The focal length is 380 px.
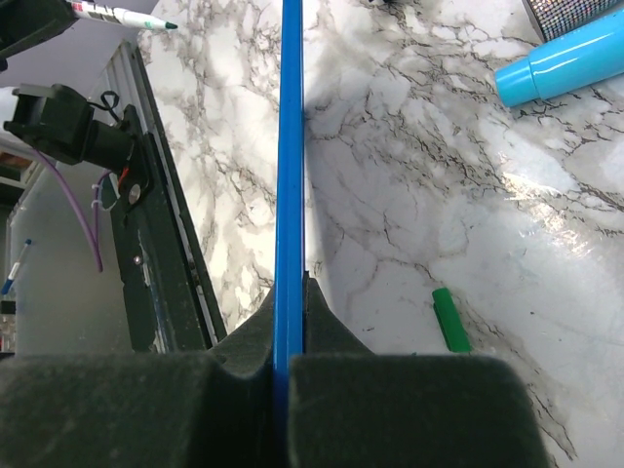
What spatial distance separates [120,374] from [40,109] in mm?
568

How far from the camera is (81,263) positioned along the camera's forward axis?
2.052ft

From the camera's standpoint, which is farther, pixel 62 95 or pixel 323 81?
pixel 62 95

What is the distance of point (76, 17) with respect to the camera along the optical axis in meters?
0.243

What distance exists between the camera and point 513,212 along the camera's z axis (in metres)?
0.239

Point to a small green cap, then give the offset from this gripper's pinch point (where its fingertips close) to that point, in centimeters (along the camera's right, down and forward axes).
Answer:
[450, 319], offset (9.2, 3.3, 9.1)

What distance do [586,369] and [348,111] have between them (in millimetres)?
256

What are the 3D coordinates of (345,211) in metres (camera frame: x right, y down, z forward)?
(0.026, -0.021, 0.319)

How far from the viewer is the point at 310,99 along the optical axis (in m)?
0.373

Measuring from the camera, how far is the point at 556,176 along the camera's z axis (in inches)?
8.97

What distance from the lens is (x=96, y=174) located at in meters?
0.666

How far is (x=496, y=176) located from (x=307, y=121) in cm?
18.9

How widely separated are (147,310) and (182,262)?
0.265 feet

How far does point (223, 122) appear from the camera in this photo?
18.06 inches

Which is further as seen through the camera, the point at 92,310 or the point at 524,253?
the point at 92,310

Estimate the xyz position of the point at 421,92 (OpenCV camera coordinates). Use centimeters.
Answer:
(8.4, -11.3, 29.8)

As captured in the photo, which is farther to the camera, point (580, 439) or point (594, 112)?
point (594, 112)

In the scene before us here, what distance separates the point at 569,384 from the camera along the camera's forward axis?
0.665 ft
